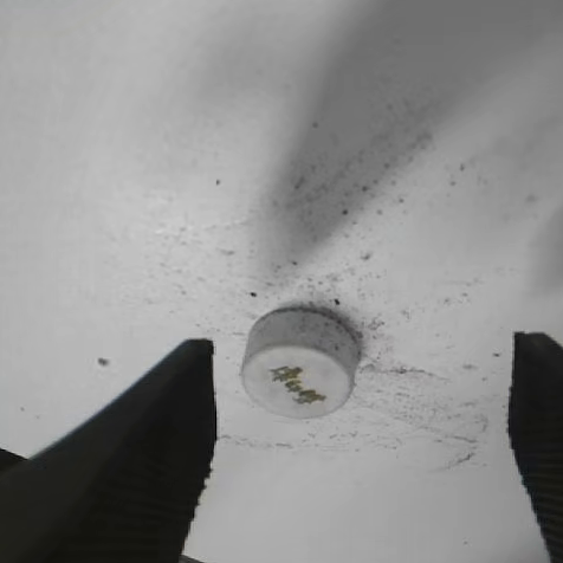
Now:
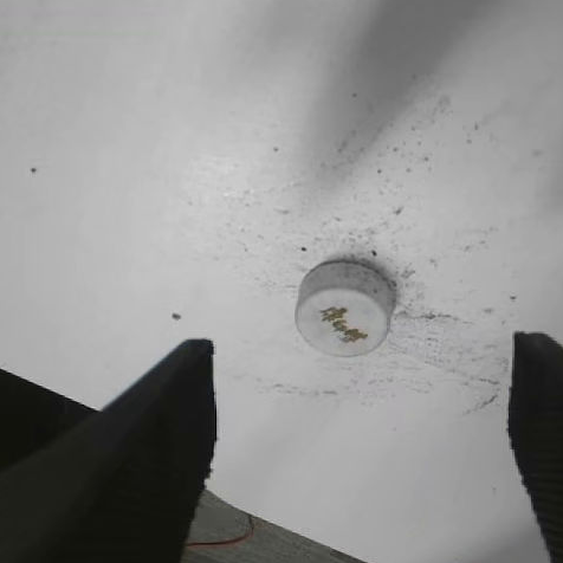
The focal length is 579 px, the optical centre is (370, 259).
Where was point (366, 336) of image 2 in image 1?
[324, 398]
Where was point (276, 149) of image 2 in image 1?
[218, 183]
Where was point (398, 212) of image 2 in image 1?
[366, 258]
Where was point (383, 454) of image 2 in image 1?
[344, 508]
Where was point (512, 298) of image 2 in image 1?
[496, 355]
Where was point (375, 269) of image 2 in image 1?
[338, 319]
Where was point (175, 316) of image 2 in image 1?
[102, 361]
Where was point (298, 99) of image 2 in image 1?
[245, 125]
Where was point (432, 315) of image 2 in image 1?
[403, 369]
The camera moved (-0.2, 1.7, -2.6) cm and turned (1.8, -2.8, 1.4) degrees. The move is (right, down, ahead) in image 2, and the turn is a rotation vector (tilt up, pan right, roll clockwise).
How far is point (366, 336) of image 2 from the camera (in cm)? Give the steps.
Same point in image 1: (324, 398)
Lens distortion: small
Corrected for the turn = (324, 398) rotated by (-1.8, 2.8, -1.4) degrees = (356, 418)
Shift in y = 418 - 336 = 82 px
Pixels from centre = 418 - 259 = 159 px
Depth = (focal length · move down - pixels from centre · move ahead) / shift = (579 · 1.7 - 159 · (-2.6)) / 82 = (984.3 - (-413.4)) / 82 = 1397.7 / 82 = 17.0 cm
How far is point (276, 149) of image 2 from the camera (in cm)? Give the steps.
Same point in image 1: (218, 183)
Lens distortion: small
Corrected for the turn = (218, 183) rotated by (-1.8, 2.8, -1.4) degrees = (247, 206)
Shift in y = 206 - 149 = 57 px
Pixels from centre = 206 - 259 = -53 px
Depth = (focal length · move down - pixels from centre · move ahead) / shift = (579 · 1.7 - (-53) · (-2.6)) / 57 = (984.3 - 137.8) / 57 = 846.5 / 57 = 14.9 cm
